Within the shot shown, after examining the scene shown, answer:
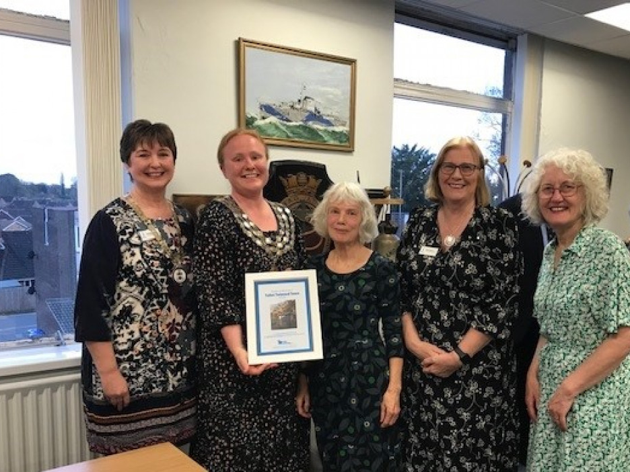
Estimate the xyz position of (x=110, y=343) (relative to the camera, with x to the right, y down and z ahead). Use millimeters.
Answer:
(-624, 328, 1554)

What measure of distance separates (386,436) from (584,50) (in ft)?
13.7

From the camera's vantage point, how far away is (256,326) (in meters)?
1.53

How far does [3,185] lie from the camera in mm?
2283

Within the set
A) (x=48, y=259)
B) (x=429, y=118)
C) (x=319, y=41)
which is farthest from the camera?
(x=429, y=118)

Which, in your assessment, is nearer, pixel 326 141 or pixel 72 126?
pixel 72 126

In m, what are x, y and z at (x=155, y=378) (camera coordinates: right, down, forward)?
(-0.51, 0.46, 1.62)

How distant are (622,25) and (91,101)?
369 cm

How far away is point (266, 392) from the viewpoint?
1.62 metres

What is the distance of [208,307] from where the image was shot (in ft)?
5.10

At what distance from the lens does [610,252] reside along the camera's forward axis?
1400 millimetres

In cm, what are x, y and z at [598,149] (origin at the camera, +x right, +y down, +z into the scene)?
(265, -81, 468)

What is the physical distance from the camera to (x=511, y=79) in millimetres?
4251

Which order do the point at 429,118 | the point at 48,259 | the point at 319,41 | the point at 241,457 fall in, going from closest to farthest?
the point at 241,457 < the point at 48,259 < the point at 319,41 < the point at 429,118

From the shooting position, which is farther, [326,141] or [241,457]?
[326,141]

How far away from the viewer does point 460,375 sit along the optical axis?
5.41 ft

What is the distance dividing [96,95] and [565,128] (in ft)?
12.4

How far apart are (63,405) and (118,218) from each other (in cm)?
106

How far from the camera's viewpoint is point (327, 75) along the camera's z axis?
2.94m

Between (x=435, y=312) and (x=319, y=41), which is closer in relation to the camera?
(x=435, y=312)

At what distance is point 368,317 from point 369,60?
2017mm

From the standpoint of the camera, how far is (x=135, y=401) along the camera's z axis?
63.4 inches

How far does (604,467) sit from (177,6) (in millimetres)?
2500
